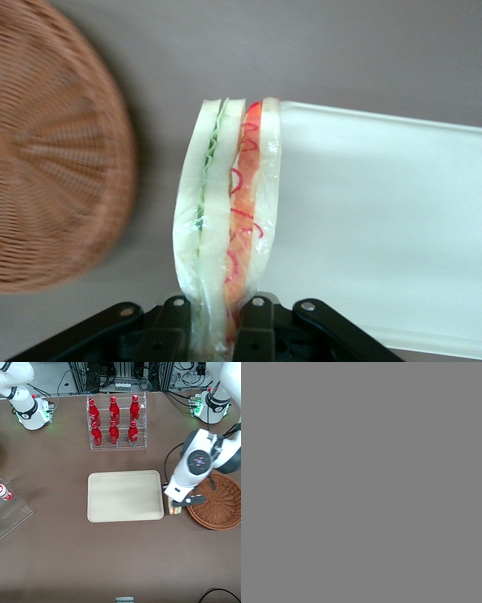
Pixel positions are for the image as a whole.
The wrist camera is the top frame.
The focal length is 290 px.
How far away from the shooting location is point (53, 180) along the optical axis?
0.982ft

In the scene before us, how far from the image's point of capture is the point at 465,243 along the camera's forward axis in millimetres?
318

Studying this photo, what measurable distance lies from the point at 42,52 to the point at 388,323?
0.466m

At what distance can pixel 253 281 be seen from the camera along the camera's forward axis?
11.8 centimetres

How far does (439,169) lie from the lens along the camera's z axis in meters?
0.296

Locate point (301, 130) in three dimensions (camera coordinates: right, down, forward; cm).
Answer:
(5.8, -5.4, 29.0)

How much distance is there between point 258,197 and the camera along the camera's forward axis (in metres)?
0.127

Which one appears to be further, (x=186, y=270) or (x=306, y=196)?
(x=306, y=196)

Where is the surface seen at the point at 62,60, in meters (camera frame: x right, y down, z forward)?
(-0.165, -0.113, 0.265)

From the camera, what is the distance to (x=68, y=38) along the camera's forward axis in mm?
219

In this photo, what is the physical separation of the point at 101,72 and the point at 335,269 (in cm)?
30.3

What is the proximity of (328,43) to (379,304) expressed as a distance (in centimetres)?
29.3

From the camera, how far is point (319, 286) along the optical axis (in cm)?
33.9

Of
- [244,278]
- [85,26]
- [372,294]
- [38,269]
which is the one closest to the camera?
[244,278]

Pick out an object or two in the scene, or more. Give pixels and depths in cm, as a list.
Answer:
- sandwich (226, 241): 12.0 cm

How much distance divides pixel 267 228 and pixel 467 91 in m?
0.276

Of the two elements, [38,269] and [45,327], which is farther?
[45,327]

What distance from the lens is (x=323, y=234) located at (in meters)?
0.321
